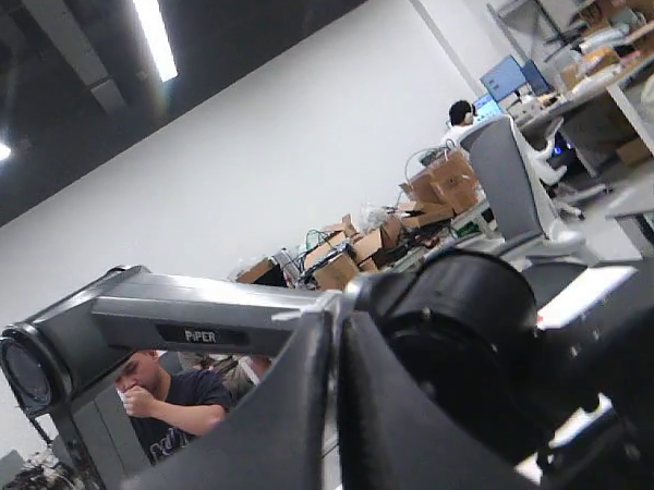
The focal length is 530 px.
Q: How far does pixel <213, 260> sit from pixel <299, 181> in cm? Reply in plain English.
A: About 84 cm.
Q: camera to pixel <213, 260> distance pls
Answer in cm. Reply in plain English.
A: Roughly 374 cm from the viewpoint.
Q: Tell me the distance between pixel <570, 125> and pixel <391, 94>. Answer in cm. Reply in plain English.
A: Estimated: 133 cm.
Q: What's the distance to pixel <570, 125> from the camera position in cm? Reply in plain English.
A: About 387 cm from the camera.
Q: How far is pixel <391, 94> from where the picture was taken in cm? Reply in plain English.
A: 408 cm.
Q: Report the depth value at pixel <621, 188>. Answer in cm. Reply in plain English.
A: That's 339 cm.
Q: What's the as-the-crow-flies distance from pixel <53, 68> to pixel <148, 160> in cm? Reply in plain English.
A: About 87 cm.
